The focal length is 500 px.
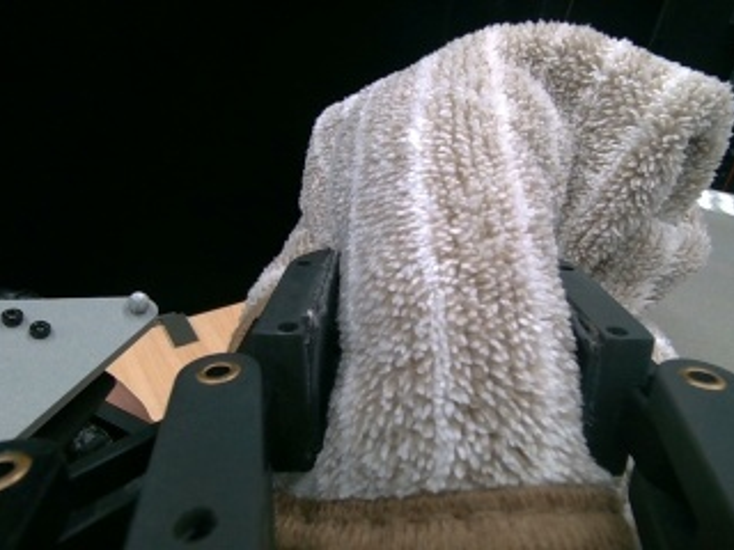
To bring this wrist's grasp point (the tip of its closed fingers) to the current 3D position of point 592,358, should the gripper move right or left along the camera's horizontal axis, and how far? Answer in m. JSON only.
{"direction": "right", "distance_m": 0.020}

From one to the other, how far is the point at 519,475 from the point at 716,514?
0.03 metres

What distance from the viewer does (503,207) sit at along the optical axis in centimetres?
8.5

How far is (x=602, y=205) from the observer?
0.11 meters

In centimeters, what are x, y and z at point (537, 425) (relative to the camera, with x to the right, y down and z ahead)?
(2.5, 2.2, 7.1)

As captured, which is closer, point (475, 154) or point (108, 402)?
point (475, 154)

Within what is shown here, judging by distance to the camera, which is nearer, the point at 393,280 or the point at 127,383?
the point at 393,280

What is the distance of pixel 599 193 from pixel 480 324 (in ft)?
0.18

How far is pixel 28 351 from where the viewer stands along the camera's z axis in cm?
13.0

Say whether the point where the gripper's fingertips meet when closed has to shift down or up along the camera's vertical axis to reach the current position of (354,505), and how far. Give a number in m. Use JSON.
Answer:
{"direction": "down", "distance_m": 0.027}

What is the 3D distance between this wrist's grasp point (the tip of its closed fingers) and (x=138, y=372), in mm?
351

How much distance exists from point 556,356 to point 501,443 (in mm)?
16

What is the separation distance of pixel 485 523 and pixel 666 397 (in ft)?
0.10

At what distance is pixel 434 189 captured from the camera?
87 mm

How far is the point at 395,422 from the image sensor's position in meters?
0.07

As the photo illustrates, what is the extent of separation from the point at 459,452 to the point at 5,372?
0.381 feet

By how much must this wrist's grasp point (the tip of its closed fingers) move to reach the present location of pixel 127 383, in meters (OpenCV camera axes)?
(-0.195, 0.076, 0.273)

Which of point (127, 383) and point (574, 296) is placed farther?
point (127, 383)

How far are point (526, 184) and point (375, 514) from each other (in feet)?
0.20

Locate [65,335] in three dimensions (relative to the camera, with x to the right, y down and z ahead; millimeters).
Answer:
(-80, 16, 136)

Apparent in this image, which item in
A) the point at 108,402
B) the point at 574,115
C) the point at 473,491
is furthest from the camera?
the point at 108,402

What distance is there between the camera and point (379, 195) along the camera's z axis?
0.09 meters

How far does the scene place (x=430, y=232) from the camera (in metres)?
0.08

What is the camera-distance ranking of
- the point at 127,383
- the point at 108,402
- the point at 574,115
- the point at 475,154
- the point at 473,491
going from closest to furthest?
the point at 473,491 → the point at 475,154 → the point at 574,115 → the point at 108,402 → the point at 127,383

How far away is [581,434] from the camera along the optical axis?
73 mm

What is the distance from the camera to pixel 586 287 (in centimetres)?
8.7

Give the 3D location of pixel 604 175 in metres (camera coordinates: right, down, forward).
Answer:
(0.052, -0.022, 0.107)
